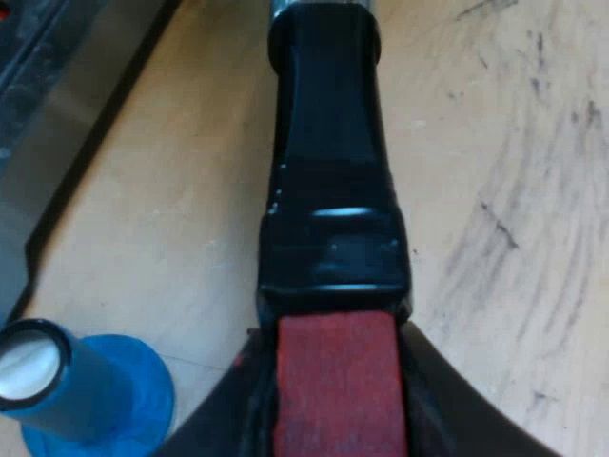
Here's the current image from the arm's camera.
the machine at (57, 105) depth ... 21.2 centimetres
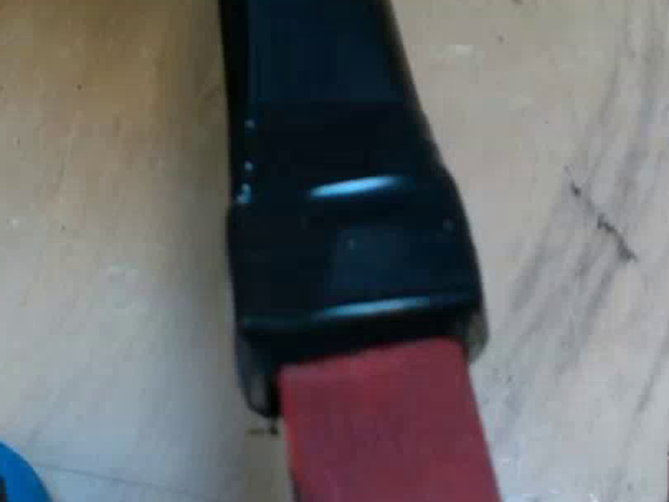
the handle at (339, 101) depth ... 11.1 centimetres
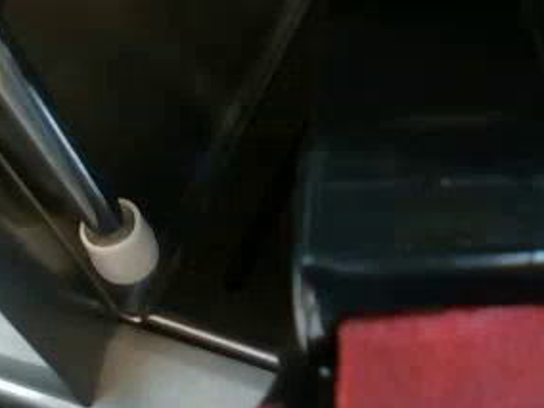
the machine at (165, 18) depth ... 23.6 centimetres
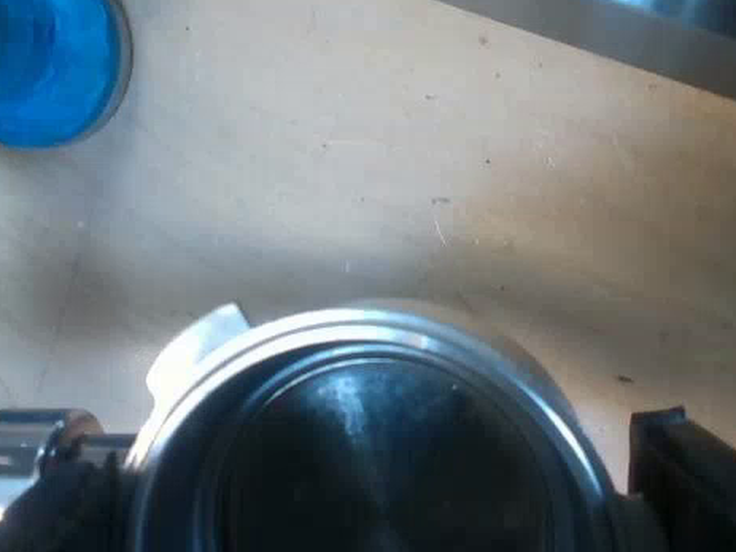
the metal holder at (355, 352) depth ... 11.4 centimetres
